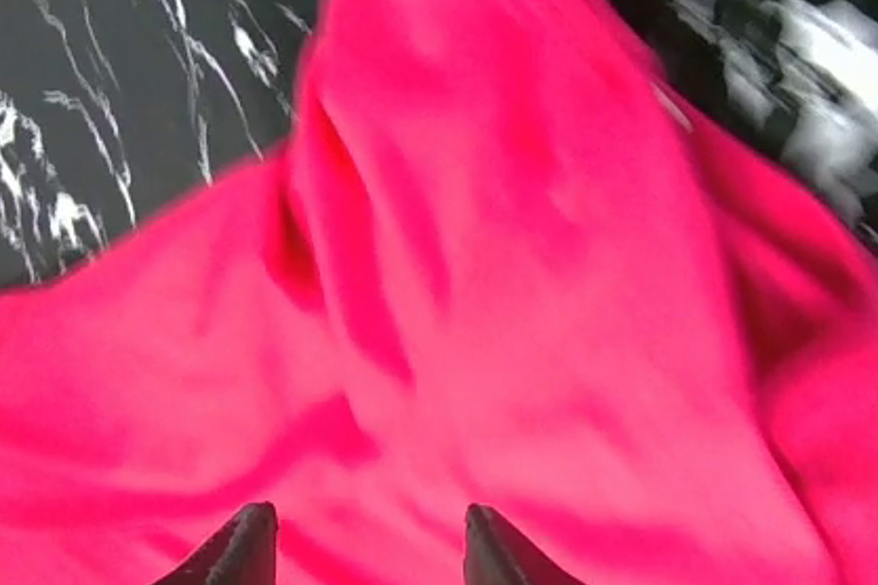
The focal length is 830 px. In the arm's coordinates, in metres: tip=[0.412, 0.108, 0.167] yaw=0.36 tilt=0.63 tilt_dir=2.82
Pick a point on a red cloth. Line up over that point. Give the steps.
Red cloth: at (504, 285)
Where the gripper would land: (579, 300)
Error right in the image ~ -0.024 m
Error up in the image ~ 0.002 m
Image right, in the arm's axes = (cos(yaw), sin(yaw)) = (cos(0.36), sin(0.36)) = (0.936, 0.352)
Image up, in the arm's axes = (-sin(yaw), cos(yaw)) = (-0.352, 0.936)
Move = error right * image right + error up * image up = -0.024 * (0.936, 0.352) + 0.002 * (-0.352, 0.936) = (-0.023, -0.007) m
Target = tip + move = (0.412, 0.108) + (-0.023, -0.007) = (0.389, 0.101) m
Length of the move = sqrt((-0.023)**2 + (-0.007)**2) = 0.024 m
Lined up before moving (within 0.02 m)? 0.024 >= 0.02, so no
